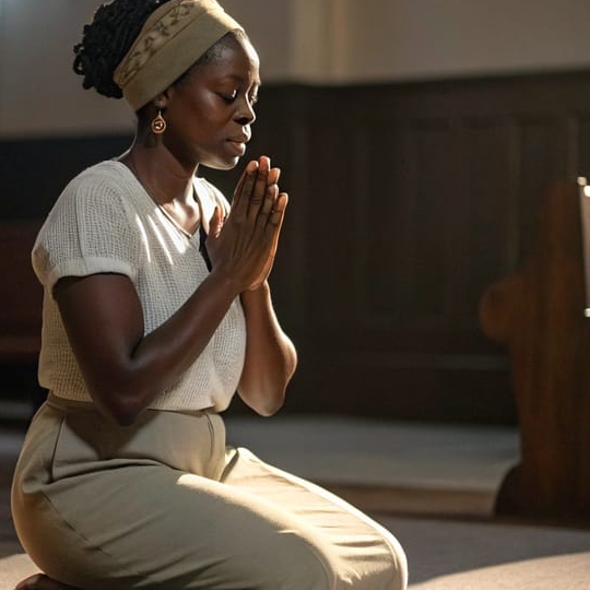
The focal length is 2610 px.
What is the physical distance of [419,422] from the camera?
1347 cm

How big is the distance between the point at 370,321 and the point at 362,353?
0.58ft

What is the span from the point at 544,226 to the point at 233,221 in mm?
3453

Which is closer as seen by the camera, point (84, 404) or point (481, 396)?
point (84, 404)

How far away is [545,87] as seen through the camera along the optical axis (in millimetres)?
13048

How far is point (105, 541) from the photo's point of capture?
459 cm

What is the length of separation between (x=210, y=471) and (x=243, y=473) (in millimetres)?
203

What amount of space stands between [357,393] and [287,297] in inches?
26.4

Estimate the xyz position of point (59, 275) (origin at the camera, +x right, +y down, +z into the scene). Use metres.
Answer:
(-0.41, -0.03, 4.53)

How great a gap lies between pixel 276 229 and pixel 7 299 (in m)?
8.66

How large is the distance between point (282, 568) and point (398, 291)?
9.43m

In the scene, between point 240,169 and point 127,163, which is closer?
point 127,163

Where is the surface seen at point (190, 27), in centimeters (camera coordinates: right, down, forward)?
(-19, -48, 470)

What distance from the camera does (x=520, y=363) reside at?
8036 mm

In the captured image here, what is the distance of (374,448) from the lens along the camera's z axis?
450 inches

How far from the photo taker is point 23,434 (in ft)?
39.8

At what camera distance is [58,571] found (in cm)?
479

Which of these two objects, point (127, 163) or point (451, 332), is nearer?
point (127, 163)

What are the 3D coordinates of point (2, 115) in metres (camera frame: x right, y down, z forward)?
(-1.85, -1.14, 16.56)

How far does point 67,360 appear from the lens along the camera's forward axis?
471 centimetres

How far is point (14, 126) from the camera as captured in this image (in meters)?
16.4
